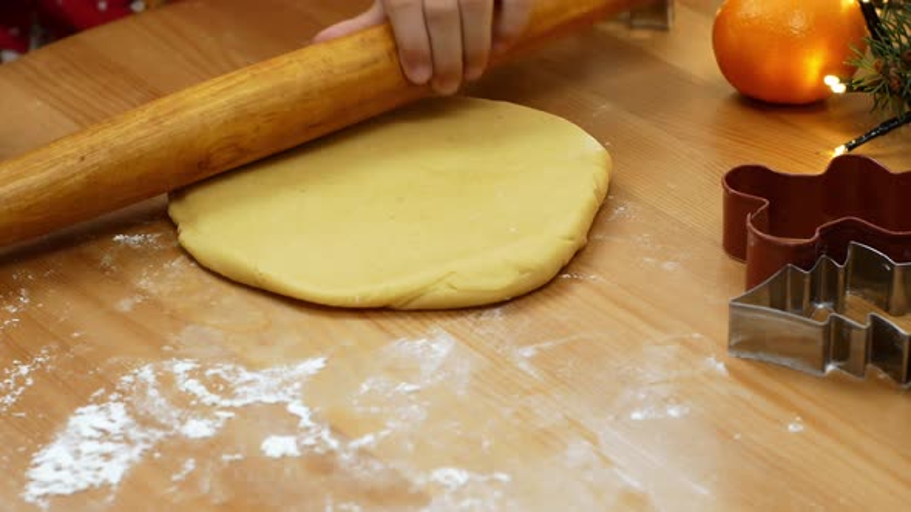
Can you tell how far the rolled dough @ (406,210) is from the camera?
The image puts the rolled dough @ (406,210) at a depth of 0.810 m.

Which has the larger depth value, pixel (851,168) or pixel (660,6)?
Between pixel (660,6) and pixel (851,168), the one that lies farther from the camera is pixel (660,6).

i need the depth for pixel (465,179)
Judging by eye, pixel (465,179) is 0.830 m from the camera.

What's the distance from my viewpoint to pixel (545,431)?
The distance between the camera and pixel (545,431) comes out to 0.714 m.

